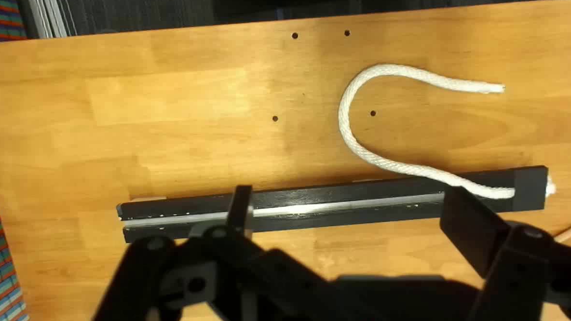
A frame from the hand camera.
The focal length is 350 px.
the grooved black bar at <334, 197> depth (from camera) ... 21.9 inches
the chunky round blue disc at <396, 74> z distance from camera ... can't see any chunky round blue disc
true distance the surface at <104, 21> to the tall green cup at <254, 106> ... not in this picture
